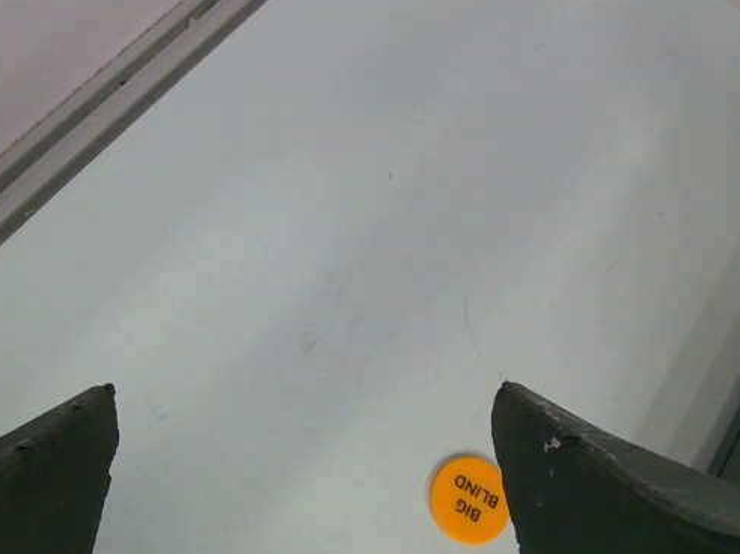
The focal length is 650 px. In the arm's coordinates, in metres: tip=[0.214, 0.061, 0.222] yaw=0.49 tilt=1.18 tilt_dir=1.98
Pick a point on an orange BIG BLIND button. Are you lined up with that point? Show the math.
Orange BIG BLIND button: pixel (466, 490)
Where the gripper would land if it went straight down: (236, 475)
Gap right in the picture ≈ 0.131 m
Gap up in the picture ≈ -0.007 m
Picture right, in the arm's axes = (cos(yaw), sin(yaw)) = (cos(0.49), sin(0.49)) = (0.882, 0.471)
Picture up, in the arm's axes = (-sin(yaw), cos(yaw)) = (-0.471, 0.882)
Move = gap right · picture right + gap up · picture up = 0.131 · (0.882, 0.471) + (-0.007) · (-0.471, 0.882) = (0.119, 0.056) m
New position = tip + move = (0.214, 0.061) + (0.119, 0.056) = (0.333, 0.117) m
Distance to move = √(0.119² + 0.056²) = 0.132 m
Lined up (within 0.02 m)? 0.132 ≥ 0.02, so no
